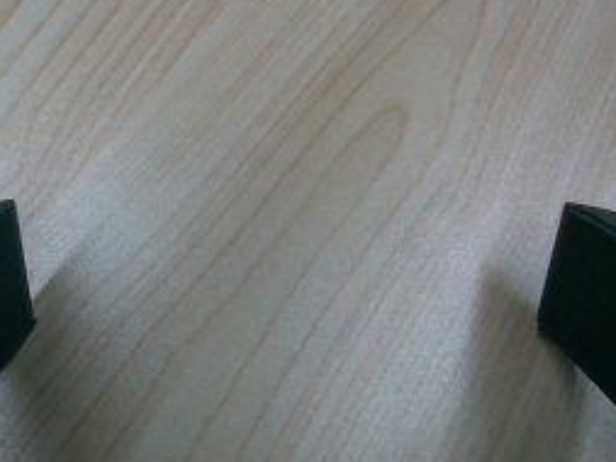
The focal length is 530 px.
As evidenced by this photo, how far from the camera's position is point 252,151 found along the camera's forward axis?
11.0 cm

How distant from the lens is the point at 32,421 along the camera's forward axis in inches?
3.36

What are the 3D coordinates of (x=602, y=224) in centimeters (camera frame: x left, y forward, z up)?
(-4.1, 8.1, 0.1)

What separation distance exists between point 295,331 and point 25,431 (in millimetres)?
49

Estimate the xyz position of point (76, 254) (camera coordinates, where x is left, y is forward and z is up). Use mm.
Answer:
(44, 97, -4)

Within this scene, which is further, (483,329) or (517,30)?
(517,30)

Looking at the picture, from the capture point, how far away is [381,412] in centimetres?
9.4

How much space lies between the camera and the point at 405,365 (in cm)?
9.7

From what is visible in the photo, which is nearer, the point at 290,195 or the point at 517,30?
the point at 290,195

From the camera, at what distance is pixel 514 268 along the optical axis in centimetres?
10.7

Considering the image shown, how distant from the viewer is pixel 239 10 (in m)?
0.124

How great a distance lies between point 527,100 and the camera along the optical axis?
12.3 centimetres

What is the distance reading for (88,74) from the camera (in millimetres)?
113

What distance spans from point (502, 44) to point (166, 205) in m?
0.086

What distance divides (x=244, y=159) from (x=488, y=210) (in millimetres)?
50

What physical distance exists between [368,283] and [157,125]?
2.15 inches

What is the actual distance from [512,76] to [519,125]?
13 millimetres

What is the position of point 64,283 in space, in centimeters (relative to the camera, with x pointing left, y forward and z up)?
(4.6, 9.5, -1.0)

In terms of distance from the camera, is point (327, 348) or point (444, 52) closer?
point (327, 348)

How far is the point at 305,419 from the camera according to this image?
0.300 ft

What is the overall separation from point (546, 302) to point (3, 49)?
124mm
